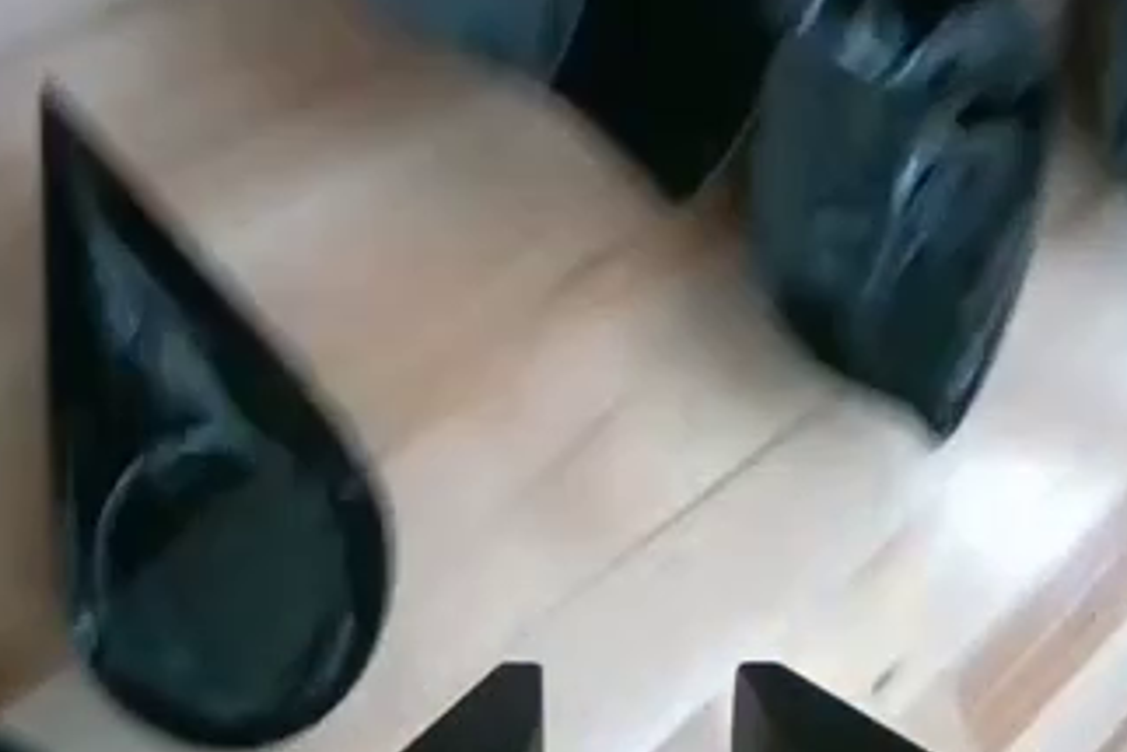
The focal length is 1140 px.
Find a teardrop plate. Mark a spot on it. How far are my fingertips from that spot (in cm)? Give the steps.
Where the fingertips would meet: at (648, 726), depth ≈ 11.0 cm
Teardrop plate: at (204, 442), depth ≈ 15.8 cm
Ahead = object depth - fingertip depth = 15.8 - 11.0 = 4.8 cm
Right of the fingertips ≈ -5.7 cm
Down from the fingertips ≈ -3.1 cm
Straight-line distance = √(ahead² + right² + down²) = √(4.8² + (-5.7)² + (-3.1)²) = 8.1 cm
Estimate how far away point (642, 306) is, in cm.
21.5
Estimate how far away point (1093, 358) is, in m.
0.31
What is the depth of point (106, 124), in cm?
15.6
